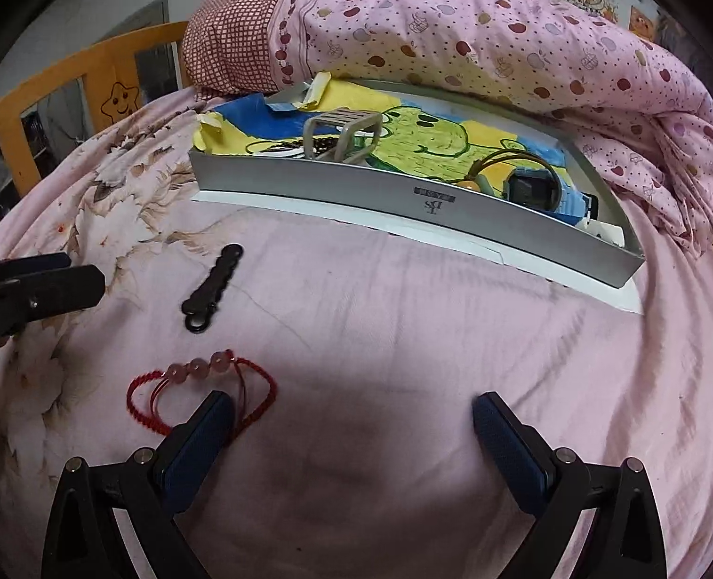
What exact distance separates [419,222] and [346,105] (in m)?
0.239

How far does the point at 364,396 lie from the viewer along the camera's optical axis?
0.335 ft

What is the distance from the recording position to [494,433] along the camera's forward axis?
82mm

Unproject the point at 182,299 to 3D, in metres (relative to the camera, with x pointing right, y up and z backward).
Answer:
(-0.086, -0.004, -0.125)

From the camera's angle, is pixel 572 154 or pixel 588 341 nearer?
pixel 588 341

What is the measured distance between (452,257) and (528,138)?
0.888ft

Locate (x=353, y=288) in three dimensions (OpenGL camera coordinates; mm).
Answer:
(-1, 1, -135)

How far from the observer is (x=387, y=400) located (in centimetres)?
10.1

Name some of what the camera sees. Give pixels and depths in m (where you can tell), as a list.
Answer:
- red string bracelet (209, 388)
- small blue watch (528, 189): 0.150 m
- bright cartoon cloth (406, 125): 0.280 m
- thin black hair clip (212, 289): 0.128 m
- long grey tray (406, 196): 0.159 m
- tan watch band (554, 177)

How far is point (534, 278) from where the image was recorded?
5.80 inches

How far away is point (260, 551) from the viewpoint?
2.43 inches

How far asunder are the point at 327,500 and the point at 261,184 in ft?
0.603

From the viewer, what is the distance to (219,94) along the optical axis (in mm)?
380

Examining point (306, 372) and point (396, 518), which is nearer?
point (396, 518)

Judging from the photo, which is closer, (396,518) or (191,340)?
(396,518)

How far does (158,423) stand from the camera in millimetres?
86

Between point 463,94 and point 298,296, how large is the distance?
333 millimetres

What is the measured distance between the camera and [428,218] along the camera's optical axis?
0.168 metres
